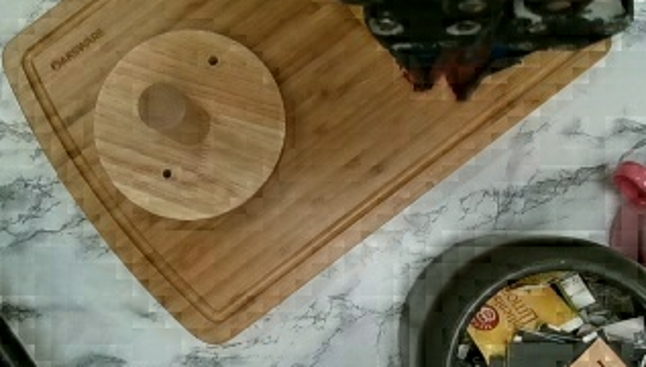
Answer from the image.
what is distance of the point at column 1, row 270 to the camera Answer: 51.0 cm
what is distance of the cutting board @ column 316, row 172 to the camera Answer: 48.8 cm
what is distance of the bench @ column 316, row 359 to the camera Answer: 49.6 cm
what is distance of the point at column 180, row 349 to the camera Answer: 49.9 cm
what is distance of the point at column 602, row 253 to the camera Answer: 36.2 cm
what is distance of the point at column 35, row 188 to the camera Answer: 51.3 cm
